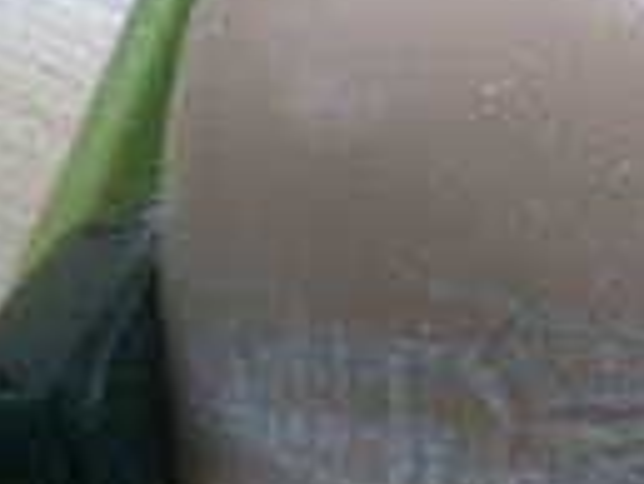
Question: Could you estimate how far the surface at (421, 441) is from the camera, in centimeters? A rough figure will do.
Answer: The depth is 8 cm.

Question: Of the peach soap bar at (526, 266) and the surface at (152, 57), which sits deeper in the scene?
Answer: It's the surface at (152, 57).

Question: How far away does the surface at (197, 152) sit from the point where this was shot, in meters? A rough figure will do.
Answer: I'd say 0.08 m.

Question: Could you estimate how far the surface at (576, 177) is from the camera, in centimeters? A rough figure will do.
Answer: 7 cm or so.

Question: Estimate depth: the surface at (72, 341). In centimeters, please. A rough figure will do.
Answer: About 8 cm from the camera.

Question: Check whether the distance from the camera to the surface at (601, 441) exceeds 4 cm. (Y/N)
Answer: Y

